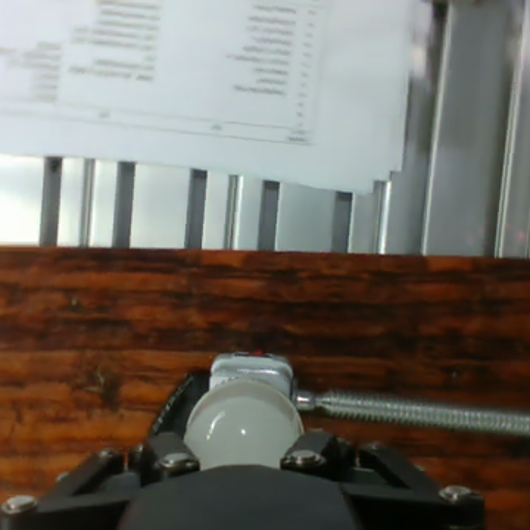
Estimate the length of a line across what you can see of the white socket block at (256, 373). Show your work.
Real size ≈ 4.2 cm
Edge pixels: (211, 368), (293, 377)
Size in the image = √((293 - 211)² + (377 - 368)²) = 82 px
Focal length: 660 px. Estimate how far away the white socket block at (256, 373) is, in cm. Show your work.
Depth = focal length · real size / size in the image = 660 · 4.2 / 82 = 33.8 cm
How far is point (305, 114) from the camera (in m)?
0.35
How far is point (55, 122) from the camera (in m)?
0.36
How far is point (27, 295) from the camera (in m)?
0.36
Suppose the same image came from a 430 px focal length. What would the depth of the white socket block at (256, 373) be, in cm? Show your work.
Depth = focal length · real size / size in the image = 430 · 4.2 / 82 = 22.0 cm
